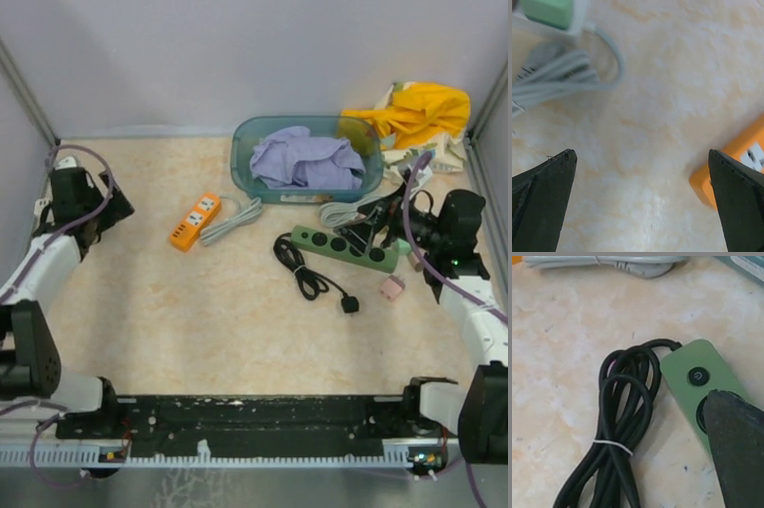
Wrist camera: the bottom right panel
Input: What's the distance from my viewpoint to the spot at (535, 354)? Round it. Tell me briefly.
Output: The spot at (535, 354) sits 17 inches from the camera.
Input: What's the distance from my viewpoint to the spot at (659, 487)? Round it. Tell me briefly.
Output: The spot at (659, 487) sits 14 inches from the camera.
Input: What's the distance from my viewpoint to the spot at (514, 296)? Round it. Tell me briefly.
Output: The spot at (514, 296) sits 19 inches from the camera.
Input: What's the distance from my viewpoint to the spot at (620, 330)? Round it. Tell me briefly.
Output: The spot at (620, 330) sits 17 inches from the camera.
